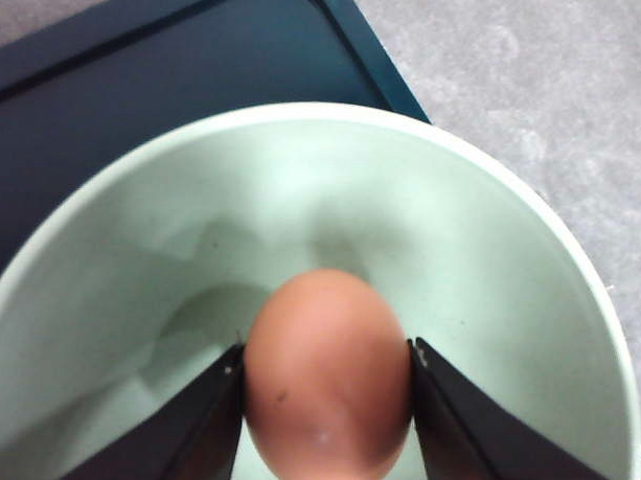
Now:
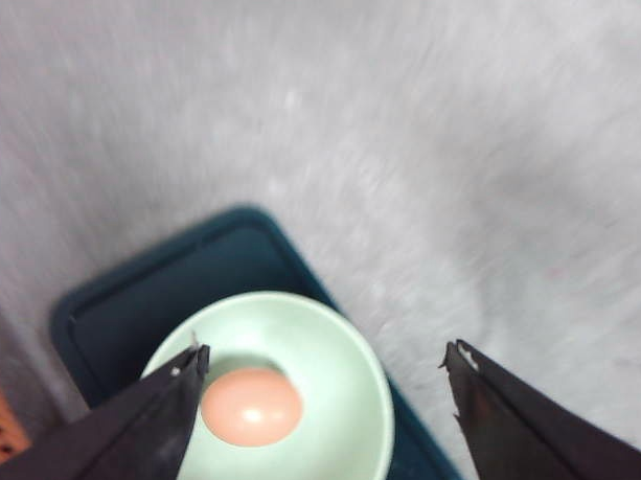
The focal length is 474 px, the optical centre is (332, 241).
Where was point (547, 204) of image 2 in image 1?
out of view
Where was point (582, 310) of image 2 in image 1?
out of view
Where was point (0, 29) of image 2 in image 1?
out of view
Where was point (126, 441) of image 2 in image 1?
on the gripper
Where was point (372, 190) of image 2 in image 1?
out of view
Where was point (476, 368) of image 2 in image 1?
on the gripper
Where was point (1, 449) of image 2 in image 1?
out of view
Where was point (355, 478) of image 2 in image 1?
out of view
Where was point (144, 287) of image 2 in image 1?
[49, 103]
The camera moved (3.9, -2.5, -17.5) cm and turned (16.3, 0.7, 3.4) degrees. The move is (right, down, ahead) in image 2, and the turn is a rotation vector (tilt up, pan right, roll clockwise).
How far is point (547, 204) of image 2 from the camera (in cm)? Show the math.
Match in image 1: out of view, so can't triangulate
Estimated depth ≈ 43.4 cm
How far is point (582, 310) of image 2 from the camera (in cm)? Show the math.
Match in image 1: out of view, so can't triangulate
Estimated depth ≈ 39.5 cm
